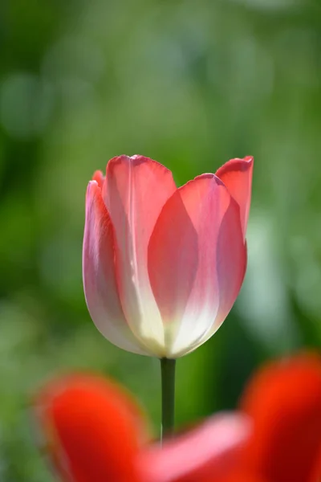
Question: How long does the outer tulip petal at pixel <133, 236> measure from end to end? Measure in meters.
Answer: 0.065 meters

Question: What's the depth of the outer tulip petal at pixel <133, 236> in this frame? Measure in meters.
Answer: 0.443 meters

